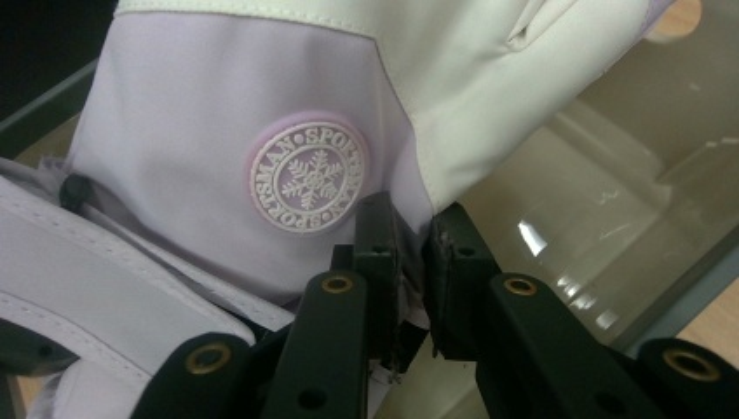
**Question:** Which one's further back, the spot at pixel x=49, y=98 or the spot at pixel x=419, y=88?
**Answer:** the spot at pixel x=49, y=98

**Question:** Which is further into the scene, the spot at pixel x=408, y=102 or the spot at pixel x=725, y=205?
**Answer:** the spot at pixel x=725, y=205

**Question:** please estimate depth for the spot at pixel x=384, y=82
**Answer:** 0.085 metres

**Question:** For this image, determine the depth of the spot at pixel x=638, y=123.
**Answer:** 0.176 metres

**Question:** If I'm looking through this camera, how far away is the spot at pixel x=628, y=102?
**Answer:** 0.173 metres

